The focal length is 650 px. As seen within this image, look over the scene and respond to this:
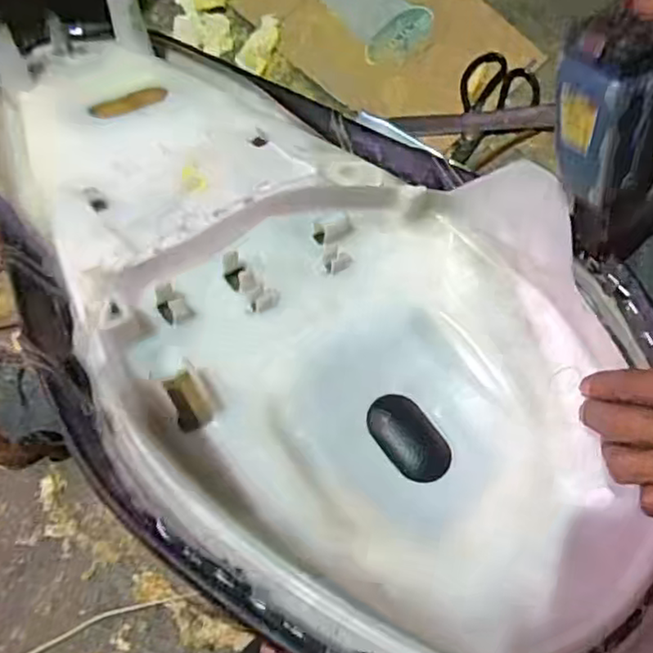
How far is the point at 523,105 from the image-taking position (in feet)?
2.598

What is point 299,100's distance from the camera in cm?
60.5

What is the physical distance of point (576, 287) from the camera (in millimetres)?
421

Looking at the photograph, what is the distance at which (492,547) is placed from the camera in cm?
37.4

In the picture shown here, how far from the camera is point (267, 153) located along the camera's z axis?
558mm

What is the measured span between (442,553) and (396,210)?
250 millimetres

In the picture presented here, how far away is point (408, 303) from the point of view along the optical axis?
46.1 centimetres

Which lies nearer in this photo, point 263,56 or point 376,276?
point 376,276

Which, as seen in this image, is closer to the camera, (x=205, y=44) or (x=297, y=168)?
(x=297, y=168)

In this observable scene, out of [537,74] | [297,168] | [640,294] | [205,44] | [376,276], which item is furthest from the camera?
[205,44]

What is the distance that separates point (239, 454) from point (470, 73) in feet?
2.000

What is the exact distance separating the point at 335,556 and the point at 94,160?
37.0cm

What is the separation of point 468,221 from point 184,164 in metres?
0.228

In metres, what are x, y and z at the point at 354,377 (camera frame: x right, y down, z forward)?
(0.024, 0.036, 0.444)

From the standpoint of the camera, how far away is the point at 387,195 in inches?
19.05

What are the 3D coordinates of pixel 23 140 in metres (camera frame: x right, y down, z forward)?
(-0.229, -0.143, 0.596)

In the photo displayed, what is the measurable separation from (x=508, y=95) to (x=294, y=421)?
0.567m

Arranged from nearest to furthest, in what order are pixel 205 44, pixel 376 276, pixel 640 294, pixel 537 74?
pixel 640 294, pixel 376 276, pixel 537 74, pixel 205 44

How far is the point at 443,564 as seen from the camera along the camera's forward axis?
0.369 metres

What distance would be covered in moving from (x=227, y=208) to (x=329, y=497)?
0.217m

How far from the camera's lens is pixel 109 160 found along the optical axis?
0.567 metres

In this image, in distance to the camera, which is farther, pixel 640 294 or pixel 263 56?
pixel 263 56

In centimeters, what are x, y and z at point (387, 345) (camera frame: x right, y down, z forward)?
(4.7, 1.5, 45.3)
